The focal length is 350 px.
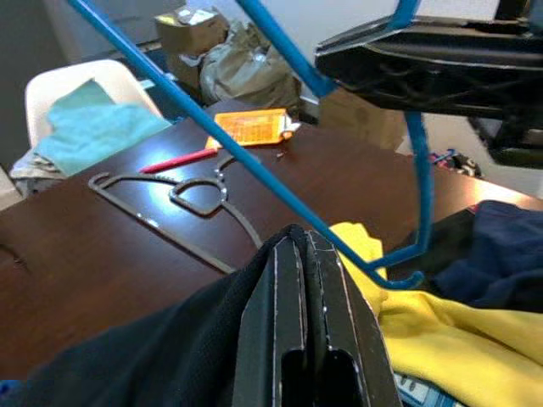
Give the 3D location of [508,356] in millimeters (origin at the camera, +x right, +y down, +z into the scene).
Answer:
(147, 95, 211)

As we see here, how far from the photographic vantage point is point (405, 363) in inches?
8.63

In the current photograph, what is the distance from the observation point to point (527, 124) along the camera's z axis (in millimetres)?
118

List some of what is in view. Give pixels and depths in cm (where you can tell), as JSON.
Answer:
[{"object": "red pen", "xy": [183, 159], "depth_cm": 52.9}, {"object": "orange packet", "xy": [250, 127], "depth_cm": 60.0}, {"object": "black garment", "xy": [169, 356]}]

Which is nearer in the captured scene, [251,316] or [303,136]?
[251,316]

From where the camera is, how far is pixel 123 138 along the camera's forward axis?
0.758m

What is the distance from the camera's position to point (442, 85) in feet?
0.368

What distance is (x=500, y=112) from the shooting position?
11.4cm

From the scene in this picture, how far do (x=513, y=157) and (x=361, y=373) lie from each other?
113 millimetres

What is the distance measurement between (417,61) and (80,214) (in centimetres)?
43.6

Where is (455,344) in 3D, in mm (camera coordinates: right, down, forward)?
(120, 92, 224)

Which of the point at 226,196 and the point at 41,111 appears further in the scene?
the point at 41,111

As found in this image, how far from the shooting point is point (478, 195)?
1.426ft

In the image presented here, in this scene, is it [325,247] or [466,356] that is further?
[466,356]

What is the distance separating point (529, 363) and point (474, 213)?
0.688 feet

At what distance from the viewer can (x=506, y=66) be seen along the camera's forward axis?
0.104 m

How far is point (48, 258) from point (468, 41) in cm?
42.0

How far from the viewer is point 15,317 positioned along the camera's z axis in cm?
31.7
